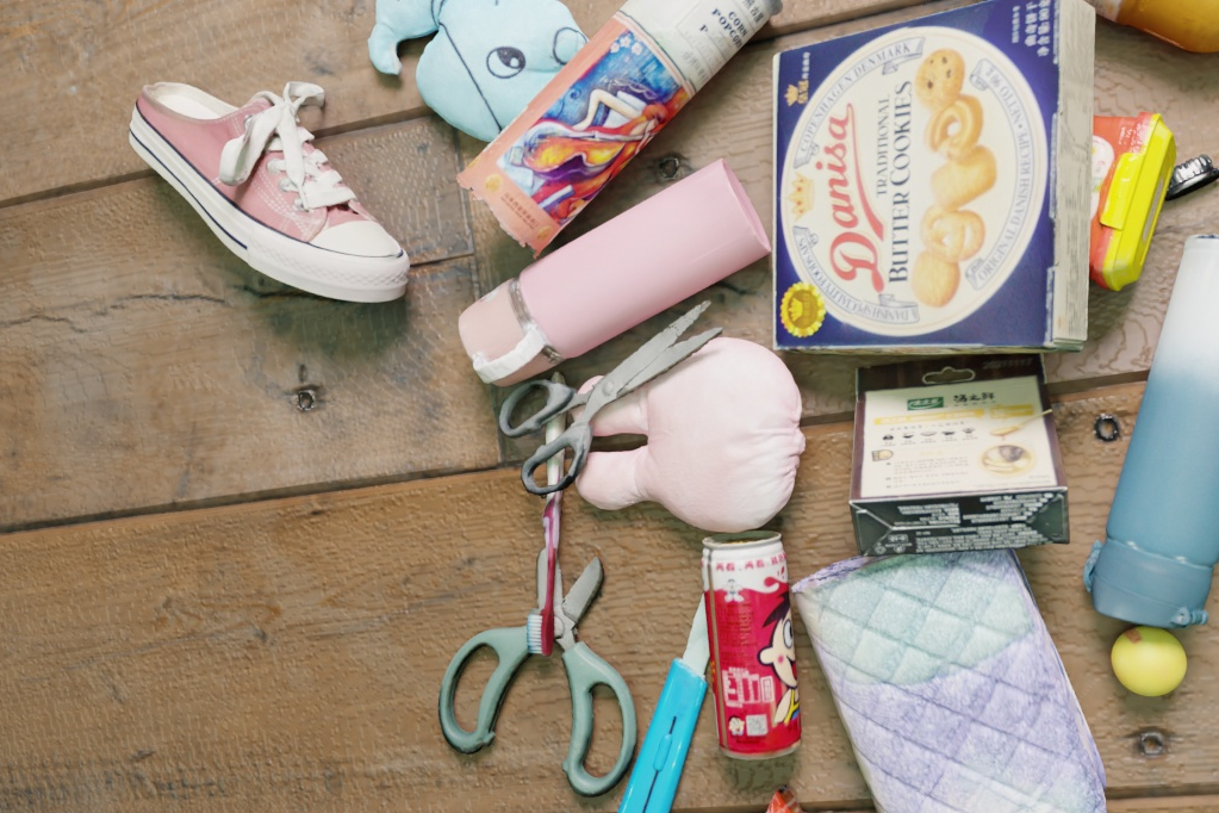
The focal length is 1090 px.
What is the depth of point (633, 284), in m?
0.647
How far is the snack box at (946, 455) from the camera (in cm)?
62.9
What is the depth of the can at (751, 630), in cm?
68.0
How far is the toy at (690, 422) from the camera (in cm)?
68.8
